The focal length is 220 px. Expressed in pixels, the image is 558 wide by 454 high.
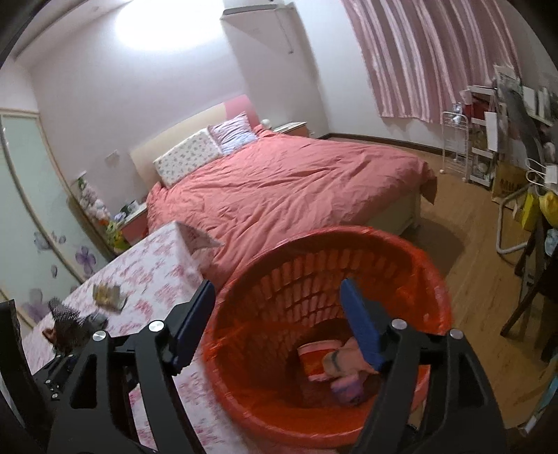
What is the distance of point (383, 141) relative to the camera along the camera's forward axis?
7.433 feet

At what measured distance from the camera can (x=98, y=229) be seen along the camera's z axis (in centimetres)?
177.2

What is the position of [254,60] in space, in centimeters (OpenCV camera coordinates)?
(-30.3, -203.8, 204.8)

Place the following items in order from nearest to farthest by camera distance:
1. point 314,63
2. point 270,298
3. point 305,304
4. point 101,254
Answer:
1. point 270,298
2. point 305,304
3. point 101,254
4. point 314,63

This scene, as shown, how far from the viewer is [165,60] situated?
1.58m

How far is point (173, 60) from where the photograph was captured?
5.323 feet

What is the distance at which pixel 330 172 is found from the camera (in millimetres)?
997

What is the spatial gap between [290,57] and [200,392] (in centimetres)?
319.4

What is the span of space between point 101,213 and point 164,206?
1009 mm

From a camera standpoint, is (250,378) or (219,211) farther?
(219,211)

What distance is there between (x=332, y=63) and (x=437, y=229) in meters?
2.36

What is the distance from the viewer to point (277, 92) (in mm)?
2348

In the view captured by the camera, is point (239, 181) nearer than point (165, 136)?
Yes

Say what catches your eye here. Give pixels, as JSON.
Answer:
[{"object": "red-and-white wrapper", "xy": [315, 359]}]

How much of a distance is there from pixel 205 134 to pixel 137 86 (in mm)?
1030

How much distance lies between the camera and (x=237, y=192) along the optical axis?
47.46 inches

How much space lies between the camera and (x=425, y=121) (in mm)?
1611

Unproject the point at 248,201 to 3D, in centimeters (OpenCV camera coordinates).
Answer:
(-14.7, -12.8, 105.1)
